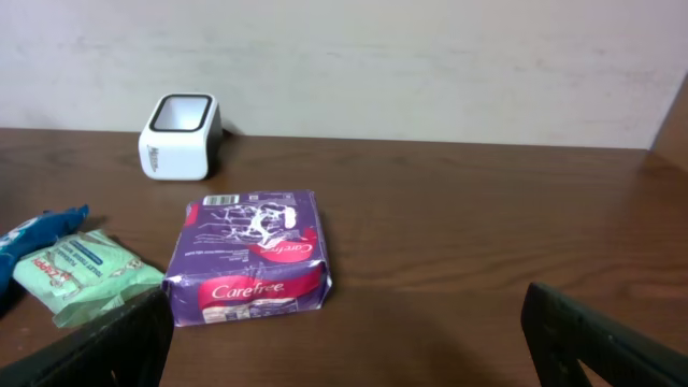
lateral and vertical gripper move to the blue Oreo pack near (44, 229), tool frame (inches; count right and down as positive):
[-11.1, 3.8]
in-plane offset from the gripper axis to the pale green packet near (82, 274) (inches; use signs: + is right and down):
[-8.4, 4.3]
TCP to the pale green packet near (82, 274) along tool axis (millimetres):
157
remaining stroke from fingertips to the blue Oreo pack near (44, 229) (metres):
0.209
